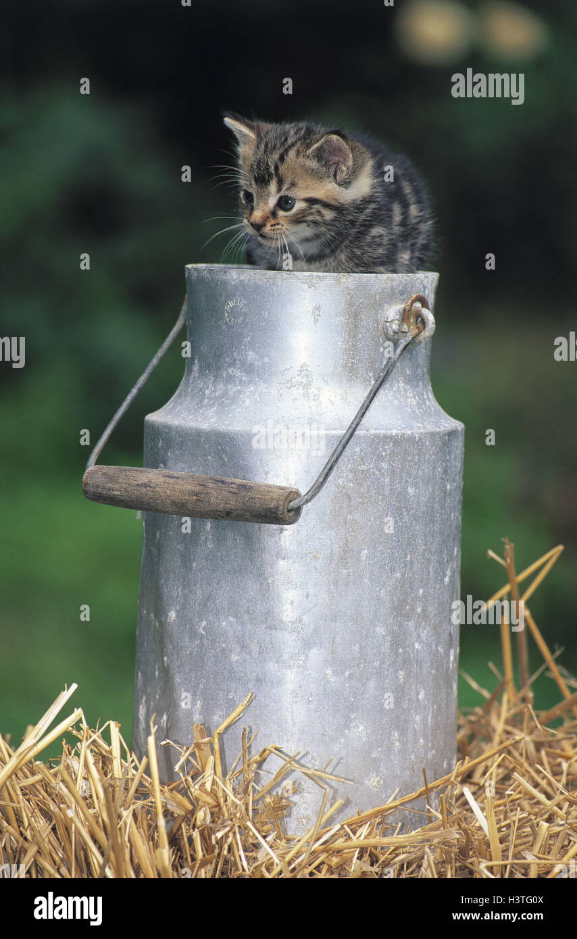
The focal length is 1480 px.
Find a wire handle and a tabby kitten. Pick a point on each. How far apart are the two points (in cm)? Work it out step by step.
Wire handle: at (223, 488), depth ≈ 80.0 cm
Tabby kitten: at (328, 201), depth ≈ 96.1 cm
Gap in the image plane ≈ 19.5 cm
Depth gap = 96.1 − 80.0 = 16.1 cm
Distance = √(gap in the image plane² + depth gap²) = √(19.5² + 16.1²) = 25.3 cm
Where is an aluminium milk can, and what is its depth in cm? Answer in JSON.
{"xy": [320, 570], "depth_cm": 83.8}
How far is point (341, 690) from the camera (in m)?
0.842
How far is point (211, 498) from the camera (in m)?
0.799
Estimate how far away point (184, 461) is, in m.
0.863
